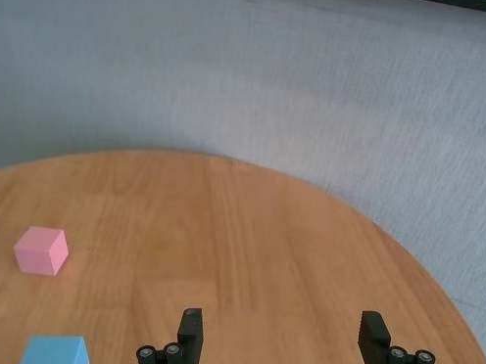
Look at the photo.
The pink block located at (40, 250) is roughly 0.045 m across.
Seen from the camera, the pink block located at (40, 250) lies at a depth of 0.327 m.
